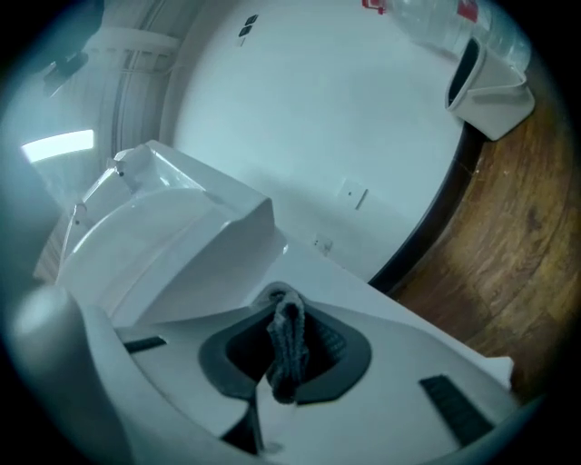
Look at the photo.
(1) Of the spot at pixel (359, 259) and the spot at pixel (248, 240), which lies nearer to the camera?
Solution: spot at pixel (248, 240)
(2) From the camera's point of view, is the spot at pixel (379, 209) more than 900 mm away? Write 1 for yes and 0 for no.
Solution: 0
(3) What's the range from the camera to the spot at pixel (260, 210) (millimeters)?
Solution: 98
(4) How far does the spot at pixel (281, 169) sit from the spot at pixel (379, 209) (millimeters)?
Solution: 439
(5) Please tell me the depth of the spot at pixel (281, 169) as seen from the camera. Use millimeters.
Solution: 587
(6) Is the spot at pixel (396, 145) more distant from the camera than 260 mm? Write 1 for yes and 0 for no.
Solution: 1
(7) Looking at this photo, what's the depth of the spot at pixel (362, 212) (millimeters)?
Solution: 483
(8) From the spot at pixel (396, 145), how far is the spot at pixel (260, 210) (millimeters)?
Solution: 527
